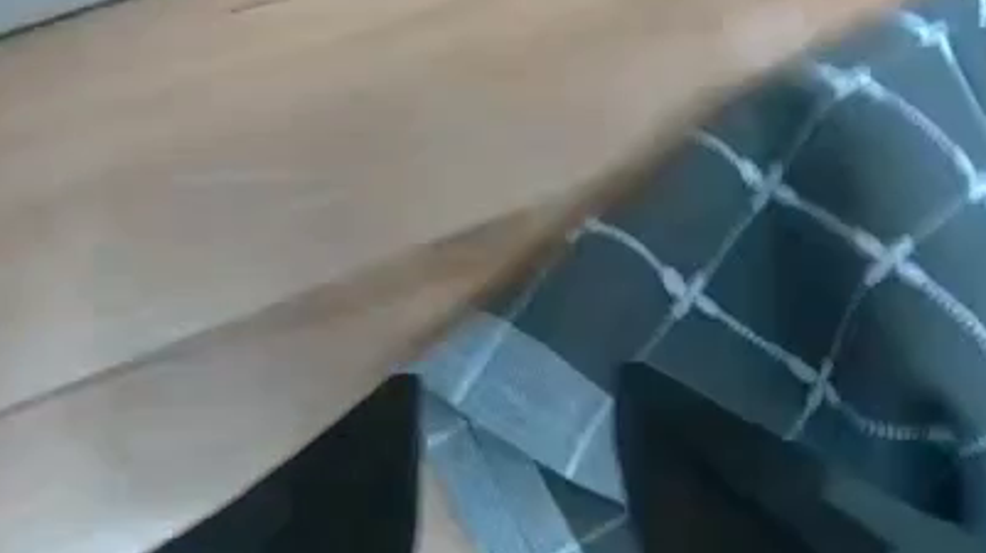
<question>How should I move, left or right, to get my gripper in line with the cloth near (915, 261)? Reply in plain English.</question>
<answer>Going by the photo, right.</answer>
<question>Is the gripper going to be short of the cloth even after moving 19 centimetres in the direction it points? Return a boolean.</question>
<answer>false</answer>
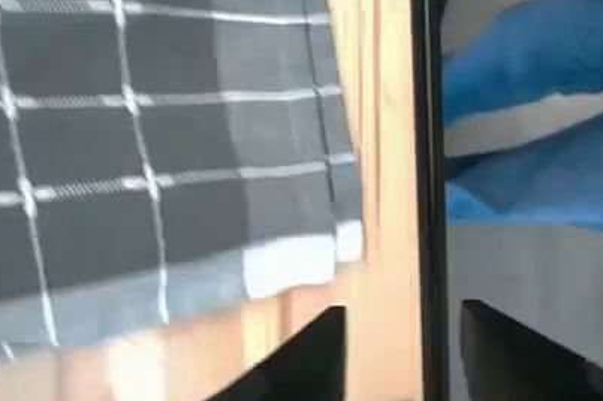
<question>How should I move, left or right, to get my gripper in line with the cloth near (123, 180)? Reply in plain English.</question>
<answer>Going by the photo, left.</answer>
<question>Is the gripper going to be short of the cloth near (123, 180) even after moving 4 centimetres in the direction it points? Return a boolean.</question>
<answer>true</answer>
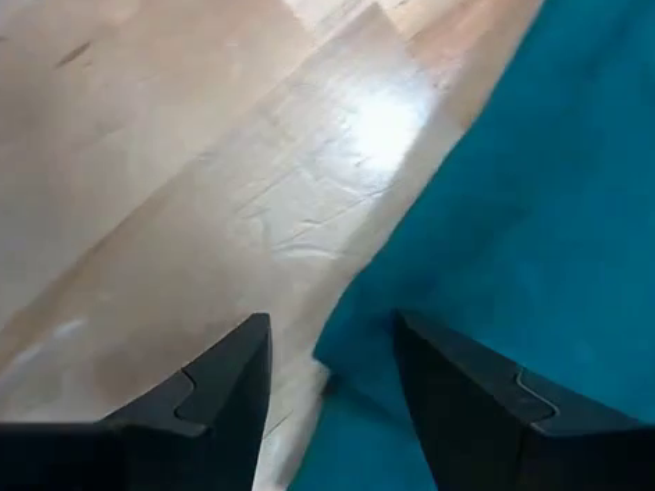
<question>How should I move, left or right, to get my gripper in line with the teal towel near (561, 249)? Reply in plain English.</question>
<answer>Going by the photo, right.</answer>
